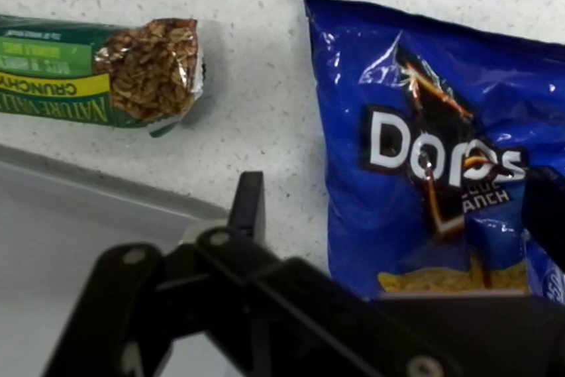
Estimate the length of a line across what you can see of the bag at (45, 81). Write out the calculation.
Real span ≈ 4.1 cm
Edges: (42, 116), (51, 20)
Span in pixels = √((51 − 42)² + (116 − 20)²) = 96 px
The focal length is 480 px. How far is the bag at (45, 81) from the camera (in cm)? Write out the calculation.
Depth = focal length × real span / span in pixels = 480 × 4.1 / 96 = 20.5 cm
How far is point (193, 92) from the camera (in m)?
0.203
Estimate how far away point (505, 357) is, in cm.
7.8
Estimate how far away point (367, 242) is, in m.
0.186
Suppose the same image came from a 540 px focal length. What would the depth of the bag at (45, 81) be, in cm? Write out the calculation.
Depth = focal length × real span / span in pixels = 540 × 4.1 / 96 = 23.1 cm
